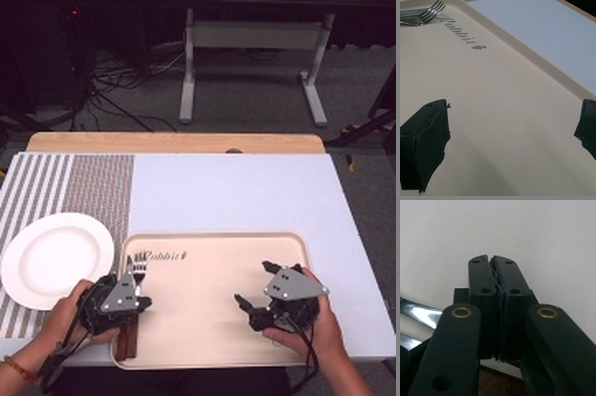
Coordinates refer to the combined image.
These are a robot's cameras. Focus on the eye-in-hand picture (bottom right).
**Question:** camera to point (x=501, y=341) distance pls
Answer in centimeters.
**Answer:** 8.7

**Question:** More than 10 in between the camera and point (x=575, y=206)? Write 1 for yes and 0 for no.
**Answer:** 0

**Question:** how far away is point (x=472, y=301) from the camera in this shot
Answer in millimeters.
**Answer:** 83

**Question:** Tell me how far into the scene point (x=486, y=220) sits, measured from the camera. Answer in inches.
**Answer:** 5.4

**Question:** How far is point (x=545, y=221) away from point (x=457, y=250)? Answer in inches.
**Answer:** 2.1

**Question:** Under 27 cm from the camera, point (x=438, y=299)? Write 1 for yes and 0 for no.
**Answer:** 1

